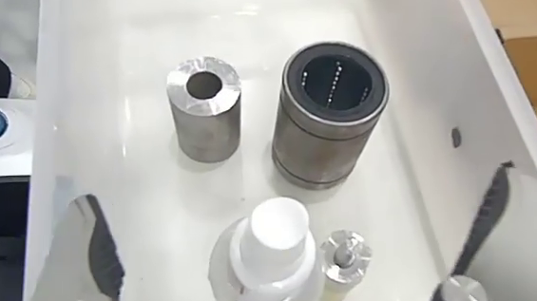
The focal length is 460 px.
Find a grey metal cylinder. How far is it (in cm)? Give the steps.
Position in the image: (333, 88)
Edge pixels: (320, 188), (341, 44)
Span in the image = √((341 − 320)² + (188 − 44)²) = 146 px
Real span ≈ 7.8 cm
Distance = focal length × real span ÷ span in the image = 460 × 7.8 ÷ 146 = 24.6 cm
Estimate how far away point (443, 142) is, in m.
0.242
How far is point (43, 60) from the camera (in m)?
0.178
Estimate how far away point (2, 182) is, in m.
0.506
